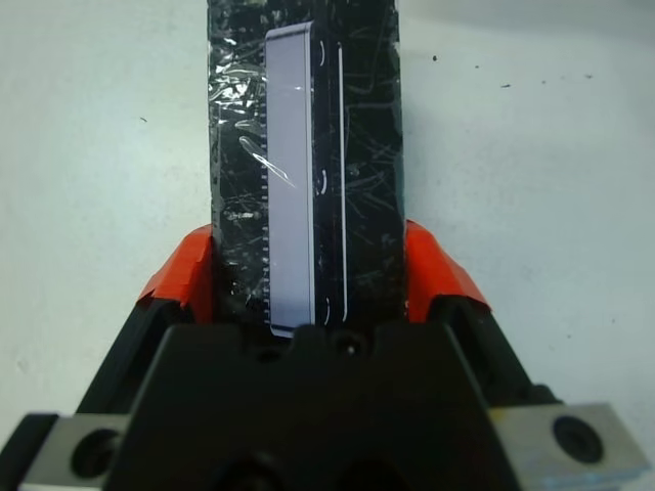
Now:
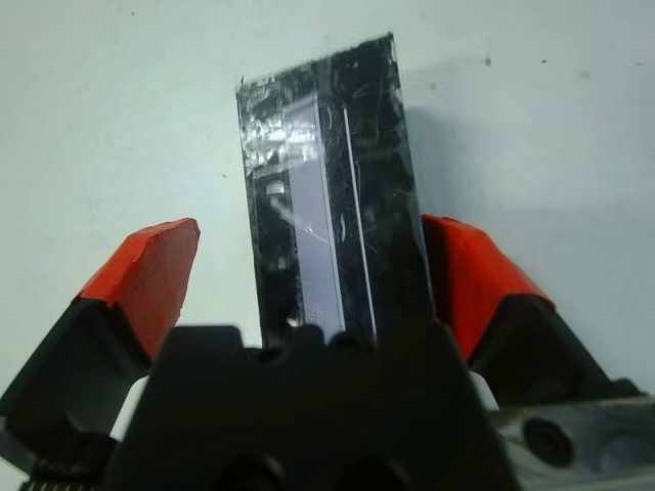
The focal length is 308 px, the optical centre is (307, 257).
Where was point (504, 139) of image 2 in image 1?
[457, 202]
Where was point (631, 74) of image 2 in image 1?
[548, 156]
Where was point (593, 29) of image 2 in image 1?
[519, 117]
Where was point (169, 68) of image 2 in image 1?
[102, 82]
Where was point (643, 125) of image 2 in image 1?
[556, 198]
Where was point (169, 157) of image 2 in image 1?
[100, 186]
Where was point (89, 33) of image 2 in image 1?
out of view
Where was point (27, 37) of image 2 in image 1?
out of view
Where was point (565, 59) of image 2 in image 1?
[500, 140]
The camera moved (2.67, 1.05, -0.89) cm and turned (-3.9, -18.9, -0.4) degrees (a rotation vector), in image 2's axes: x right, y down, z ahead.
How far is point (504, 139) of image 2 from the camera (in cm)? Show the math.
In image 1: (457, 202)
Lens distortion: small
With the camera's turn undone = (457, 202) rotated by (3.9, 18.9, 0.4) degrees = (619, 163)
Disparity in x = 619 - 504 = 115 px
Pixels from centre = 619 - 307 = 312 px
Depth = (focal length * move right - pixels from centre * move ahead) / disparity = (308 * 2.67 - 312 * (-0.89)) / 115 = (822.36 - (-277.68)) / 115 = 1100.04 / 115 = 9.6 cm
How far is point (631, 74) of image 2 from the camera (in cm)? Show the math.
In image 1: (548, 156)
Lens distortion: too large to triangulate
Estimated depth: about 8.5 cm
